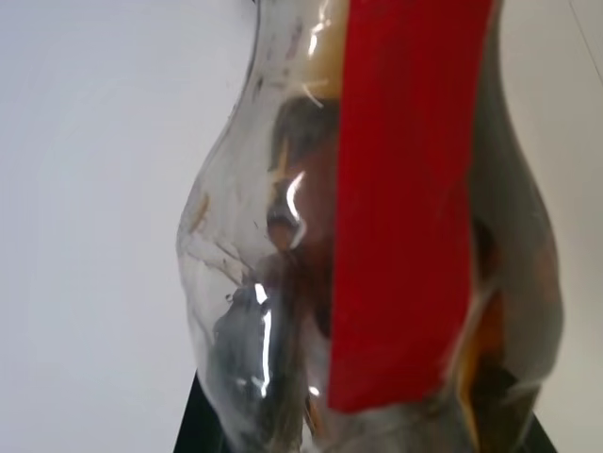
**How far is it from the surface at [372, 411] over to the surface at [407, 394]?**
0.008 m.

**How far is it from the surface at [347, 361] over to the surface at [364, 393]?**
0.009 m.

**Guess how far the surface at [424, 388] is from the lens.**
0.064 m.

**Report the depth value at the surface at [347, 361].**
0.072 m.

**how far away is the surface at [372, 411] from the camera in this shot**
0.060 m.

